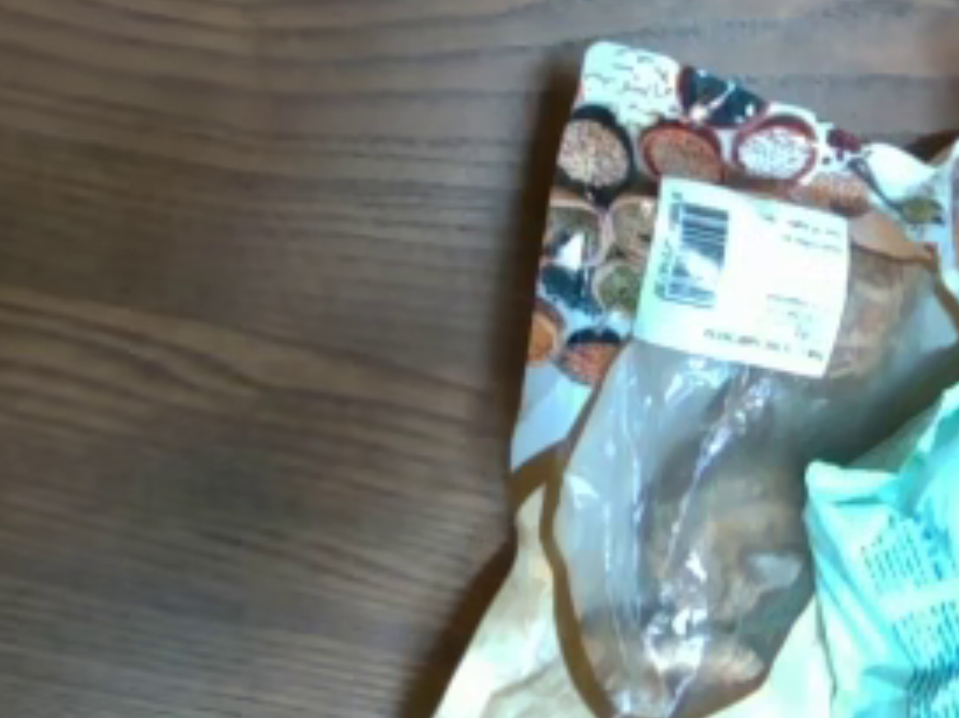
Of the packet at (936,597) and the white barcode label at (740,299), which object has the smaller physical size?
The white barcode label.
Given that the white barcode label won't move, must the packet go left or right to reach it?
Left.
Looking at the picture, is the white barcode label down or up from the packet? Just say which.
Up.
